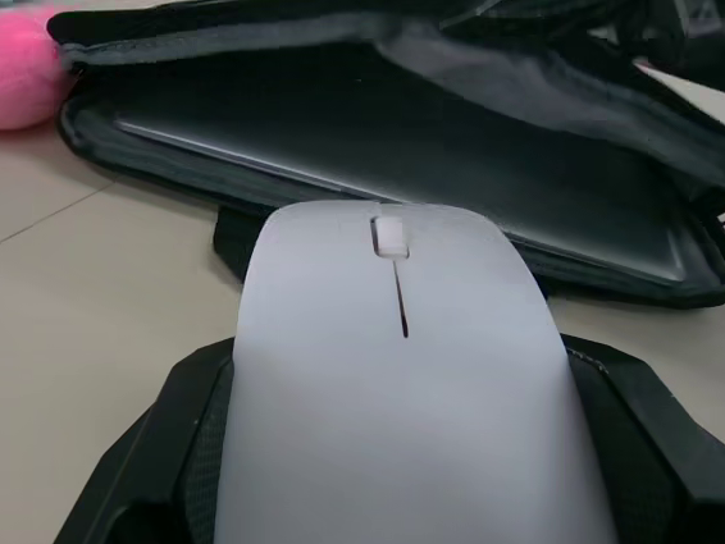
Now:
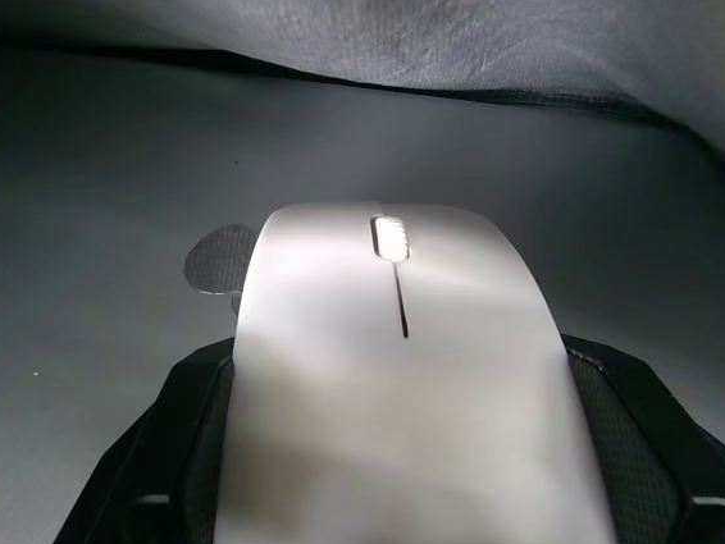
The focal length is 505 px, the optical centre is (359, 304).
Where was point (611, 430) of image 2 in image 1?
on the gripper
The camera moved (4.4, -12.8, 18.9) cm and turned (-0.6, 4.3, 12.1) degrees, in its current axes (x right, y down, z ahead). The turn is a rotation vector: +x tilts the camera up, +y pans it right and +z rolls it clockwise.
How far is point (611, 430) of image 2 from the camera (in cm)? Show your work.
Match in image 1: it moves with the camera, so can't triangulate
Depth ~ 7.2 cm
